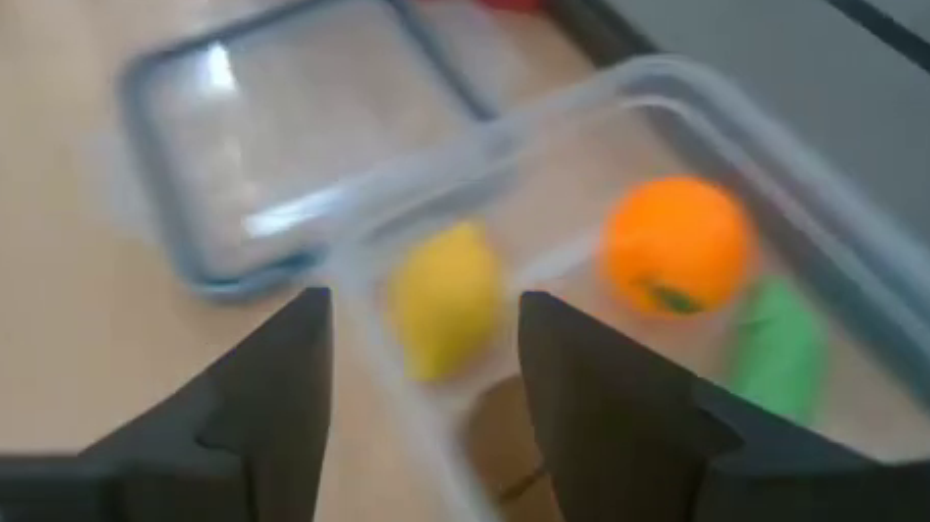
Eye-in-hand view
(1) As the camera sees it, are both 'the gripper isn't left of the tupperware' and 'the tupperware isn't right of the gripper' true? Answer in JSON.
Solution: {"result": "no"}
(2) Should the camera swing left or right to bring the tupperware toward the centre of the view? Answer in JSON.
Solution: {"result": "right"}
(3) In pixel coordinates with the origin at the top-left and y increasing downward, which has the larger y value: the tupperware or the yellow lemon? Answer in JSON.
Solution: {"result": "the yellow lemon"}
